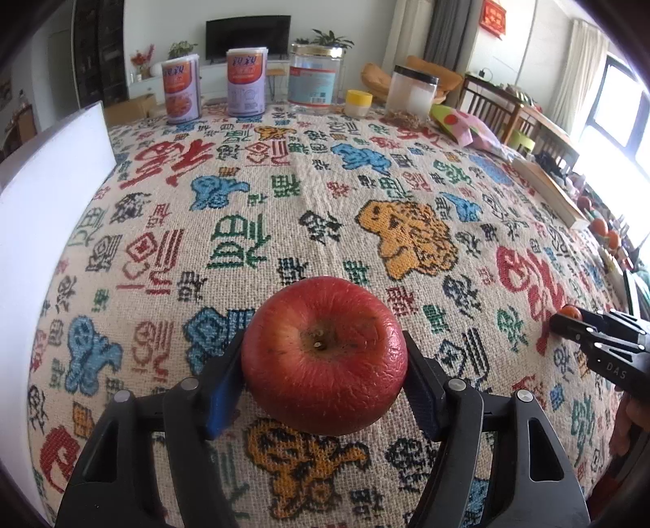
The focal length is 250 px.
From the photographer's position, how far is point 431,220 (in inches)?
8.81

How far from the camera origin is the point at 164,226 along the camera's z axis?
18.0cm

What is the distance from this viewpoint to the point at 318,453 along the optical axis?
0.100 meters

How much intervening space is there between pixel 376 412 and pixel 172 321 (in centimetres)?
12.6

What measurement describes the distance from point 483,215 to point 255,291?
26.6 centimetres

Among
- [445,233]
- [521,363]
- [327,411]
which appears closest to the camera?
[327,411]

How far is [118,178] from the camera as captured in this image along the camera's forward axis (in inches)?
8.68

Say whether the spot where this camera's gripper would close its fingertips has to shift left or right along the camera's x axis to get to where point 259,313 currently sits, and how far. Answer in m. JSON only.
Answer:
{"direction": "left", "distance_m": 0.024}

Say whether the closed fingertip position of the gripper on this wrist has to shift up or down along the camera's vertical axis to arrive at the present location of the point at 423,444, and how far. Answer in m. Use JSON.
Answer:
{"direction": "down", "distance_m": 0.062}

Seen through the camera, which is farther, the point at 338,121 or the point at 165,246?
the point at 338,121

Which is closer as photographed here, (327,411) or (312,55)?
(327,411)

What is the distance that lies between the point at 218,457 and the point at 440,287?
18.2cm

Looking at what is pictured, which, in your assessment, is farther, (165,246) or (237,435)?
(165,246)

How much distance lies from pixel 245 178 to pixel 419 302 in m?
0.194

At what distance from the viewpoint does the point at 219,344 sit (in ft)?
0.426

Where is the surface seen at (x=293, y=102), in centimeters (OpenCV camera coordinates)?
(-4.7, -28.5, 36.1)

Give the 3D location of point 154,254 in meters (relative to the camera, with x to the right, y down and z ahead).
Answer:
(-0.128, -0.011, 0.162)

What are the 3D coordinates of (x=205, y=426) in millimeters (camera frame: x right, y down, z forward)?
(-35, 47, 59)

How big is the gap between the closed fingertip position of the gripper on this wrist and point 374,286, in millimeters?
57

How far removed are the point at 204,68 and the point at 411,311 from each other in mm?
2874

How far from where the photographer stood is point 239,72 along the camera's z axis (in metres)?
0.278

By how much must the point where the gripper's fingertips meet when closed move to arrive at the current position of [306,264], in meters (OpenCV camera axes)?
(-0.010, -0.038, 0.041)

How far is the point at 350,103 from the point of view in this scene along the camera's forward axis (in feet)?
1.226

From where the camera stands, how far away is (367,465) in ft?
0.317

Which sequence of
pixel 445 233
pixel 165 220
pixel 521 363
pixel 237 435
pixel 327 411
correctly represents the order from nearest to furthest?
pixel 327 411
pixel 237 435
pixel 521 363
pixel 165 220
pixel 445 233

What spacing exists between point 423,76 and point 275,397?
0.482 m

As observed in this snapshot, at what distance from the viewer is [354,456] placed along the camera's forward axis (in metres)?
0.100
